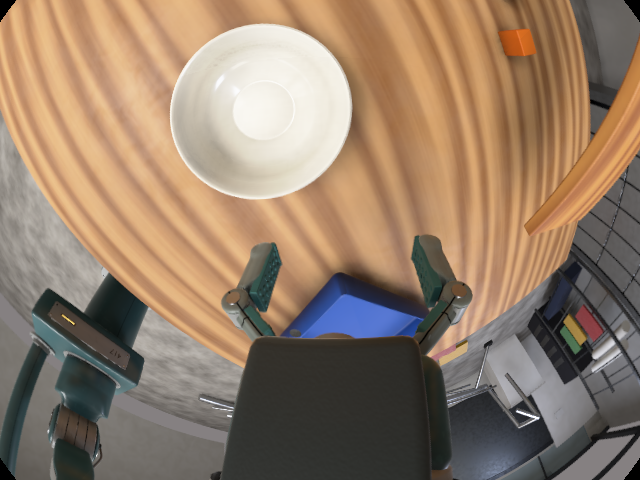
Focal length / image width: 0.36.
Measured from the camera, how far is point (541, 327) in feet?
7.975

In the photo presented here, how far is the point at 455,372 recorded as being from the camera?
3193mm

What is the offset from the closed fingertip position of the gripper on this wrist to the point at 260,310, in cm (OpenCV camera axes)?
(-4.0, 2.8, -1.8)

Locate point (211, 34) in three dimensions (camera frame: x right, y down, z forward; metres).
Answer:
(-0.098, -0.186, 0.136)

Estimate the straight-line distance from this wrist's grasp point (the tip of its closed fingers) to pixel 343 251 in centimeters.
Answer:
17.5

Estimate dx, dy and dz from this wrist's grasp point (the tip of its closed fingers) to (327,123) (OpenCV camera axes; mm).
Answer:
(-7, -102, 60)

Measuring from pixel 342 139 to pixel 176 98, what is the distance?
12.9 centimetres

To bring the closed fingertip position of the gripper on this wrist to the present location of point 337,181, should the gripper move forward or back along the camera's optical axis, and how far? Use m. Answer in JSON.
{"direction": "forward", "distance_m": 0.120}

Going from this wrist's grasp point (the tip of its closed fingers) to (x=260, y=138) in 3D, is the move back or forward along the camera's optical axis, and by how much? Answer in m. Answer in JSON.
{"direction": "forward", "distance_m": 0.077}

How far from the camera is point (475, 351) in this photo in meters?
2.769

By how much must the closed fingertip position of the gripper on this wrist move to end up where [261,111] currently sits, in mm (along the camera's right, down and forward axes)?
(-65, -120, 63)

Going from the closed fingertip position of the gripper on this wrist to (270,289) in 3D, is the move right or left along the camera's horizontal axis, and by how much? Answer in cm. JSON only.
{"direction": "left", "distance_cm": 3.7}

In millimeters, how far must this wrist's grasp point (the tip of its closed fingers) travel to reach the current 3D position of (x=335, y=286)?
181

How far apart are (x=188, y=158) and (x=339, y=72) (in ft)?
0.422

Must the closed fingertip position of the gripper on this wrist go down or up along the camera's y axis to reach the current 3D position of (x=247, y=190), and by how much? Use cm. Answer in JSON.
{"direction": "up", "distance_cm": 4.5}

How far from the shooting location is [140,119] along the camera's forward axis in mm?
165

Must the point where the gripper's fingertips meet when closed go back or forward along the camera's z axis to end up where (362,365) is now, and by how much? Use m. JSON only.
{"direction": "back", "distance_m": 0.086}

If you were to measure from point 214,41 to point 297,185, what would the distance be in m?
0.129

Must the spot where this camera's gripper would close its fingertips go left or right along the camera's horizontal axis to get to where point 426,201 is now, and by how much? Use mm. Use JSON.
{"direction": "right", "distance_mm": 120}

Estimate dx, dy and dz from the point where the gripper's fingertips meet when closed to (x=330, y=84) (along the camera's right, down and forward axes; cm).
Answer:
(-0.5, -12.5, 3.4)
